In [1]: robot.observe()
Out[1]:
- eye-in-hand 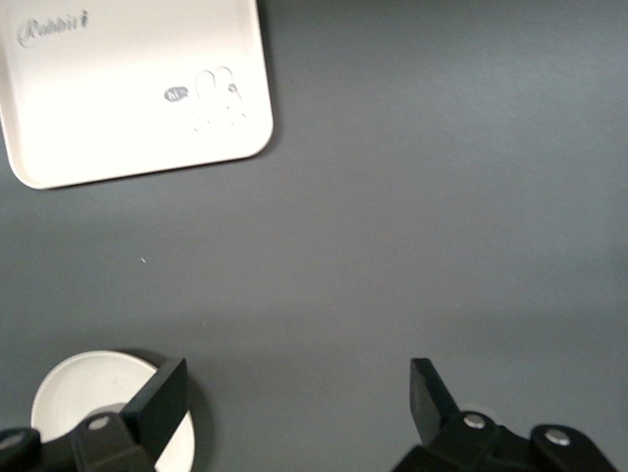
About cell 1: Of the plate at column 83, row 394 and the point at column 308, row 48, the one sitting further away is the plate at column 83, row 394.
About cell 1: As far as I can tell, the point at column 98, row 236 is four hundred thirty-nine millimetres from the camera.
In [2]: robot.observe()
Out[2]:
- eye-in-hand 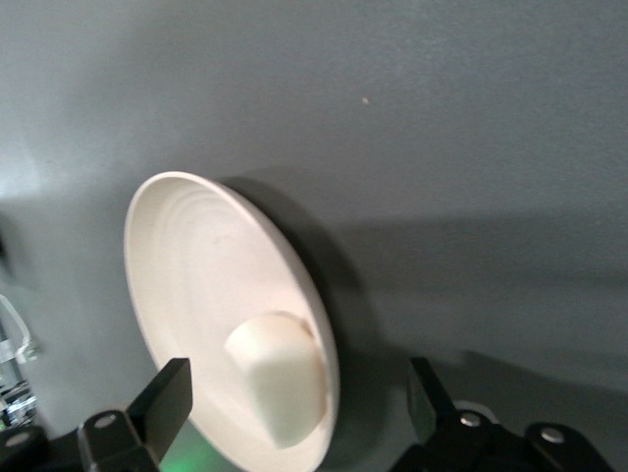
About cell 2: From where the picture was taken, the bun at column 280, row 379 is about one hundred eighty-five millimetres away.
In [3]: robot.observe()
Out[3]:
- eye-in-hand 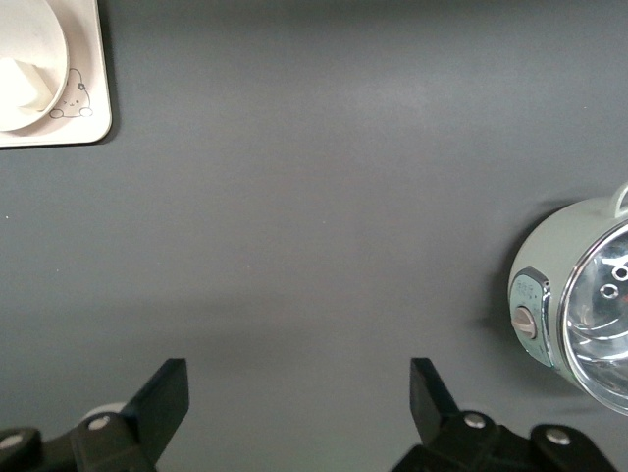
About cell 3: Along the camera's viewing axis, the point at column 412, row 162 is five hundred thirteen millimetres out.
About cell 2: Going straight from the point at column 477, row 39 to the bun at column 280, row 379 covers one hundred sixty-three millimetres.
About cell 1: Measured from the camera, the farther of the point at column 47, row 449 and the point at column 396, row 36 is the point at column 396, row 36.
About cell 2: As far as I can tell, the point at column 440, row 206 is one hundred forty-five millimetres from the camera.
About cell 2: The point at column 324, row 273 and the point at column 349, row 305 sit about twenty millimetres from each other.
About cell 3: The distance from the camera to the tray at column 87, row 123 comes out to five hundred fourteen millimetres.
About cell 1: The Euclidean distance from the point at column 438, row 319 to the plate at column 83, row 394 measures four hundred twenty-eight millimetres.
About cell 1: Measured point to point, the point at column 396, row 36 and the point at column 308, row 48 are ninety millimetres apart.
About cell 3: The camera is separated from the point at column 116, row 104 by five hundred twelve millimetres.
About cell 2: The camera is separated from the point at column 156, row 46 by two hundred thirty-three millimetres.
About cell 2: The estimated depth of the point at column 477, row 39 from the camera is one hundred twenty-one millimetres.
